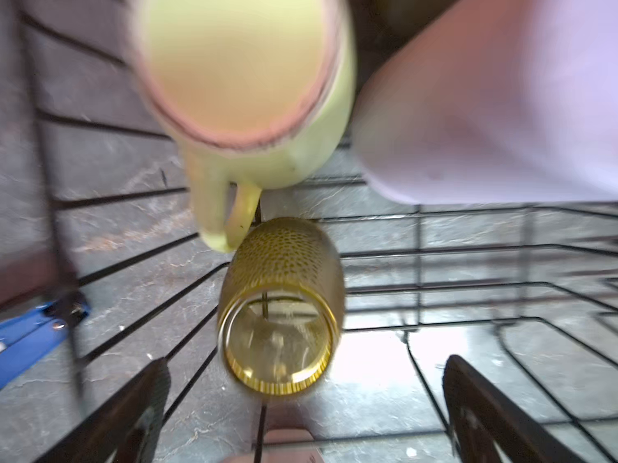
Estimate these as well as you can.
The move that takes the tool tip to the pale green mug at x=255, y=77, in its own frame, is zero inches to the left, three inches up and one inch forward.
